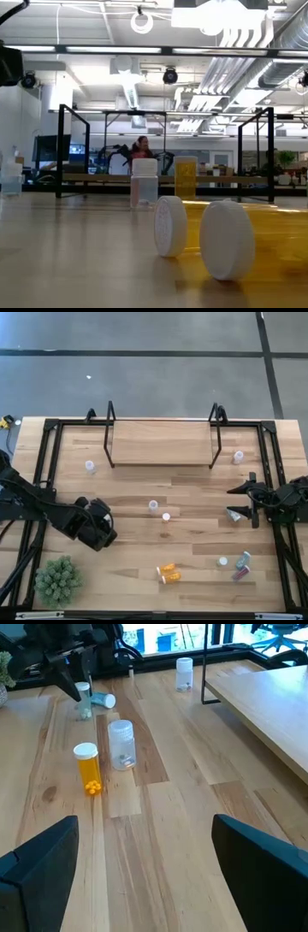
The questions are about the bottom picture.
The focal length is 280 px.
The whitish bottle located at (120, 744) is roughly 33 mm across.
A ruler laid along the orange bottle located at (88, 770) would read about 65 mm.
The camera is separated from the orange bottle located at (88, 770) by 319 mm.
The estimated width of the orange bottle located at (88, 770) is 24 mm.
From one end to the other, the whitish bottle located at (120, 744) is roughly 67 mm.
